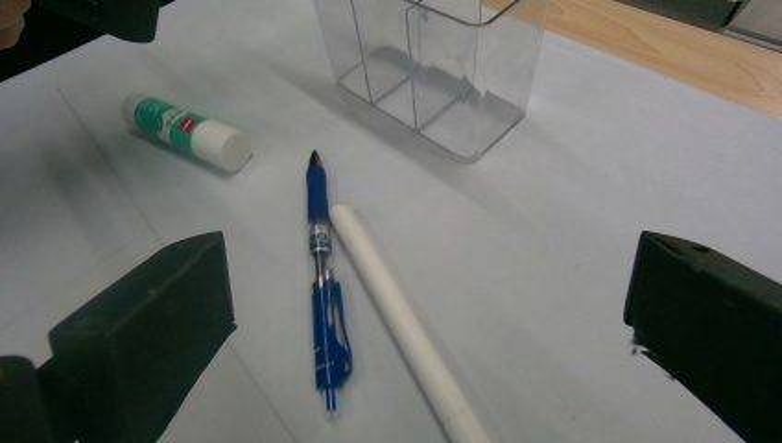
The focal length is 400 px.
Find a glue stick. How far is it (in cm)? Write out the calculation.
Location: (201, 137)
Edges: (178, 148), (193, 112)
Size in the image = sqrt((193 - 178)**2 + (148 - 112)**2) = 39 px
Physical size ~ 2.4 cm
Distance from the camera = focal length * physical size / size in the image = 400 * 2.4 / 39 = 24.6 cm
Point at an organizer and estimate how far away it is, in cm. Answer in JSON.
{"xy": [432, 58], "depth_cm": 19.8}
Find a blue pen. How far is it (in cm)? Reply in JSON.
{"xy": [332, 344], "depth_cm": 17.4}
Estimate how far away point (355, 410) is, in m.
0.167
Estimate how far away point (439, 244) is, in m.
0.207
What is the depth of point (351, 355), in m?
0.176
